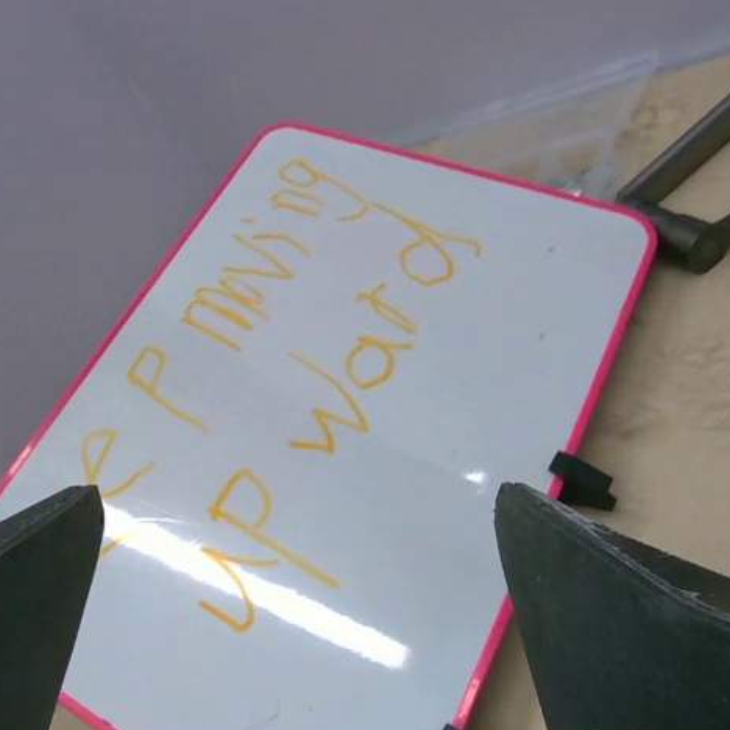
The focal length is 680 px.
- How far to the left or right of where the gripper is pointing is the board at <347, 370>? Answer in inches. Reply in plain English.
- The left-right offset of the board at <347, 370> with respect to the end effector is 1.2 in to the right.
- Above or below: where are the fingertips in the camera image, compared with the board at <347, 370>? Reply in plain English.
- The fingertips appear below the board at <347, 370> in the camera image.
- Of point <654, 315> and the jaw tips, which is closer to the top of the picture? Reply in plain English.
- Point <654, 315> is nearer the top of the picture than the jaw tips.
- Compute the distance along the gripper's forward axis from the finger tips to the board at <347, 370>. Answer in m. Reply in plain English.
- The forward offset of the board at <347, 370> from the gripper's fingertips along the gripper's pointing direction is 0.209 m.
